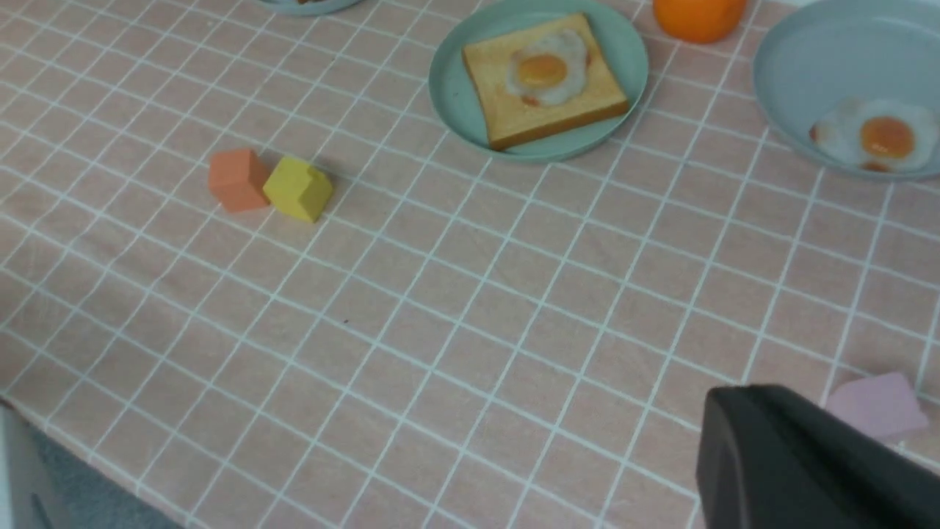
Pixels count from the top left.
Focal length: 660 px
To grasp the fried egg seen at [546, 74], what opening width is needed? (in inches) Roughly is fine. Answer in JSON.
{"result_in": 3}
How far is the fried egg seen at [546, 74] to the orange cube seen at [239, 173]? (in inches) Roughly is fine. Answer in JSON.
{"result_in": 10}
